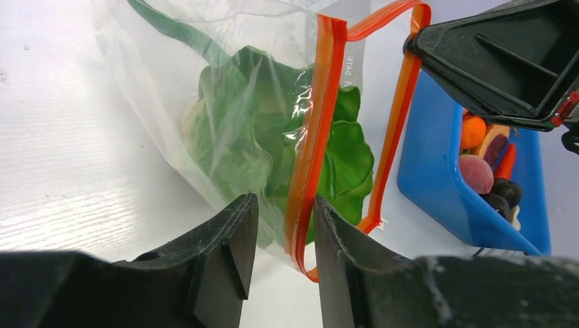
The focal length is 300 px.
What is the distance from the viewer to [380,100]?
57.7 centimetres

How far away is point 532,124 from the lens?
0.179 m

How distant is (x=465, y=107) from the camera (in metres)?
0.210

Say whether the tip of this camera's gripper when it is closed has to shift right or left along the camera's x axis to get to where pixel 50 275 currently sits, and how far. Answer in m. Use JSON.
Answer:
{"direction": "left", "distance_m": 0.022}

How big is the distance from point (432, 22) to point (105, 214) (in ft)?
2.795

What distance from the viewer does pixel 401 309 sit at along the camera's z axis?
3.8cm

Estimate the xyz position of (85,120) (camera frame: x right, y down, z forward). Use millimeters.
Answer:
(-206, -47, 291)

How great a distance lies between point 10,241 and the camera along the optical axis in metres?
0.239

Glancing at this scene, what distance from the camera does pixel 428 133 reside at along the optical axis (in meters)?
0.517

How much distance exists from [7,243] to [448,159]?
1.637 feet

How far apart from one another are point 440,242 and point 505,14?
1.603 feet

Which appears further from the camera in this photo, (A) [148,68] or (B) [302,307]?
(B) [302,307]

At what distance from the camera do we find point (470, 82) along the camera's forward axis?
0.169 m

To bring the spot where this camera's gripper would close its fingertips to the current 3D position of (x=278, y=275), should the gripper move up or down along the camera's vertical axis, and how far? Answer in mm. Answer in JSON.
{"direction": "down", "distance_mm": 115}

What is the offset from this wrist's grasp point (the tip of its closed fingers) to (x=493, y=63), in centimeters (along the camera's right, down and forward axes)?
(12.0, -7.7, 1.9)

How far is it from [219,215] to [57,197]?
0.782 feet

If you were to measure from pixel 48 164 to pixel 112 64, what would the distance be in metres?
0.122

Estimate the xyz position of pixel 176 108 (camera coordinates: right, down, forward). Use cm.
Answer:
(-13.3, -6.6, 33.5)

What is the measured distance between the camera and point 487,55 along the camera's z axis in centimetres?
16.8

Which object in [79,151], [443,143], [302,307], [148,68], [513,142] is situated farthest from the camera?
[513,142]

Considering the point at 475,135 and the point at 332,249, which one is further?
the point at 475,135

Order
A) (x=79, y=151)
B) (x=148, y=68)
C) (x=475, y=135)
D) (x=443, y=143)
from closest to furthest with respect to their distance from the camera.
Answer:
(x=79, y=151) → (x=148, y=68) → (x=443, y=143) → (x=475, y=135)

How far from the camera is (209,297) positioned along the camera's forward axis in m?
0.075

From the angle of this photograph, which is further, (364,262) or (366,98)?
(366,98)

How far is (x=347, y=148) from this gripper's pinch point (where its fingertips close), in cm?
6.2

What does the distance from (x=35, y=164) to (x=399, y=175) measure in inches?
19.86

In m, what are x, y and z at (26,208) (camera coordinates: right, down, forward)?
(-0.228, 0.035, 0.250)
